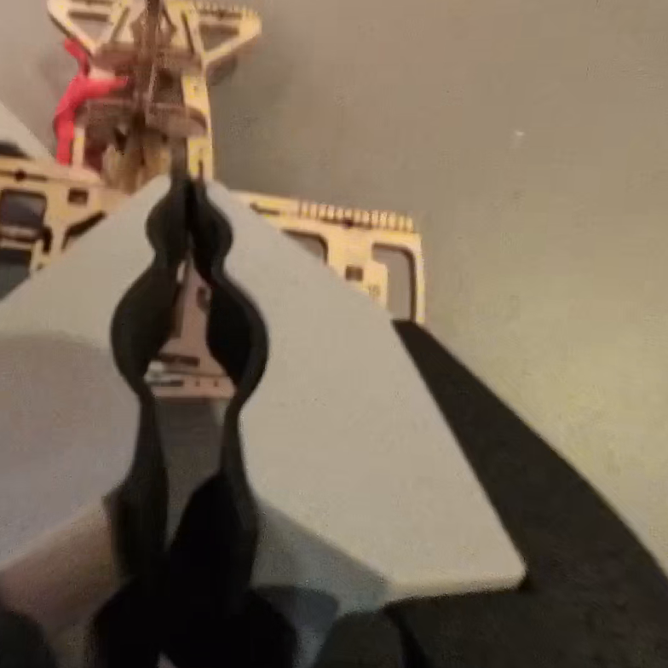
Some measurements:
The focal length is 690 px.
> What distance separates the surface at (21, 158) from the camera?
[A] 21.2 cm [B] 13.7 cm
B
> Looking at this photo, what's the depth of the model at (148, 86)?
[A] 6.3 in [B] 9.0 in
A
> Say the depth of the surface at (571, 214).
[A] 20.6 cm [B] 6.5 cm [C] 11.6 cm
A
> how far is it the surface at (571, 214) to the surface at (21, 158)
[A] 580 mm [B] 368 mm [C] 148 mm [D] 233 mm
C
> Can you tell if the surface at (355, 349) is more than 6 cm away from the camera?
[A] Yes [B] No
A
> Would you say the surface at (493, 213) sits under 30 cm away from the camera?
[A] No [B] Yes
B
